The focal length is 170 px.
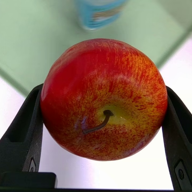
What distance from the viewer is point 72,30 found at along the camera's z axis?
24.6cm

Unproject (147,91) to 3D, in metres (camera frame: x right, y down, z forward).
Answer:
(0.026, -0.002, 0.092)

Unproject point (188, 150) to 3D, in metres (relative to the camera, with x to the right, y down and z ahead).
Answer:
(0.039, 0.023, 0.076)

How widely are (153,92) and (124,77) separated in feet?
0.06

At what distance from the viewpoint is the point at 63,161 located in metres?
0.27

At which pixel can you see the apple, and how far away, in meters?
[103, 99], 0.089 meters

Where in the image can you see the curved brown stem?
(106,119)

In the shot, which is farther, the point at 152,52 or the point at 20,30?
the point at 152,52

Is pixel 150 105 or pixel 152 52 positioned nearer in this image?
pixel 150 105

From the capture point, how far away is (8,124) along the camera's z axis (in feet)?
0.85

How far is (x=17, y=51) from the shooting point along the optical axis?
0.799 feet

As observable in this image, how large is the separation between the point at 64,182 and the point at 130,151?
21.8 cm

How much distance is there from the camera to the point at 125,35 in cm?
25.4

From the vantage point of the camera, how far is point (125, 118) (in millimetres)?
96

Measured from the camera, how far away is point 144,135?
10.0 centimetres

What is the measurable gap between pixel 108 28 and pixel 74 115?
0.640ft

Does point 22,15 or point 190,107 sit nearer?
point 22,15

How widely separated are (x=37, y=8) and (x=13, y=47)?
0.06m

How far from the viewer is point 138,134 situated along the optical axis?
99 millimetres
